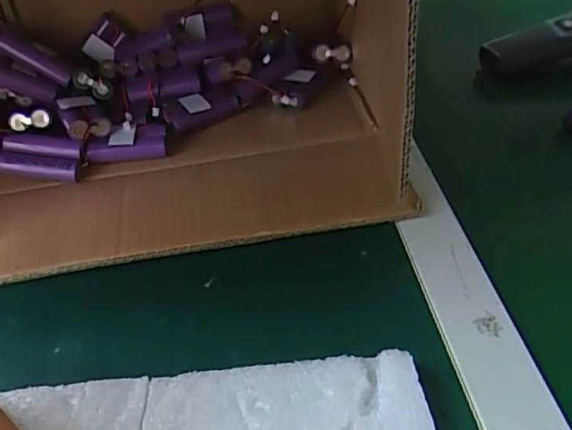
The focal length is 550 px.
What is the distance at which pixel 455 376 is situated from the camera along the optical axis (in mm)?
301

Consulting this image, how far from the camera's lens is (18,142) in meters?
0.434

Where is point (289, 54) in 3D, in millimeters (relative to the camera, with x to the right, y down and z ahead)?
(3, -144, 497)

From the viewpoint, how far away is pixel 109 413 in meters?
0.280

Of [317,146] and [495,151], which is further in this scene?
[495,151]

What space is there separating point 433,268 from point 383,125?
0.141m

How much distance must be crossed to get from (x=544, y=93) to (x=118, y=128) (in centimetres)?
40.9

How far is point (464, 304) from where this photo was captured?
1.106 ft

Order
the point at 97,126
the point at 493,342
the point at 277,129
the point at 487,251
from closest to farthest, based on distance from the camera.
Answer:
1. the point at 493,342
2. the point at 97,126
3. the point at 277,129
4. the point at 487,251

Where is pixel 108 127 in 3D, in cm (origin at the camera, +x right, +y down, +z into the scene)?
(-14.7, -7.3, 44.8)

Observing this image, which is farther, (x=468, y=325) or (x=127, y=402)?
(x=468, y=325)

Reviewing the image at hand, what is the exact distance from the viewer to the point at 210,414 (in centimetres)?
27.7

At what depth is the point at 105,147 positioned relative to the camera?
17.52 inches

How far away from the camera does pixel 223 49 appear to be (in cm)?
52.0

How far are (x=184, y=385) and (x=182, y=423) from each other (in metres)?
0.023

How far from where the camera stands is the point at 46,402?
287 millimetres

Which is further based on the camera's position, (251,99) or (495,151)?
(495,151)

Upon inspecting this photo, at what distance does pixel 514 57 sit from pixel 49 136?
0.421 meters

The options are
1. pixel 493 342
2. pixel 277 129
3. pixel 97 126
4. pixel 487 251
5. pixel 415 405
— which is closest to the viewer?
pixel 415 405

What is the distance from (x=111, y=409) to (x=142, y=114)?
10.62 inches

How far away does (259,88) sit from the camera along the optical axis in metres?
0.493

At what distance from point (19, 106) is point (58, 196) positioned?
0.306 feet

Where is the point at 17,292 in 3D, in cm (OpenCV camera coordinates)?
(-18.3, 5.3, 36.3)
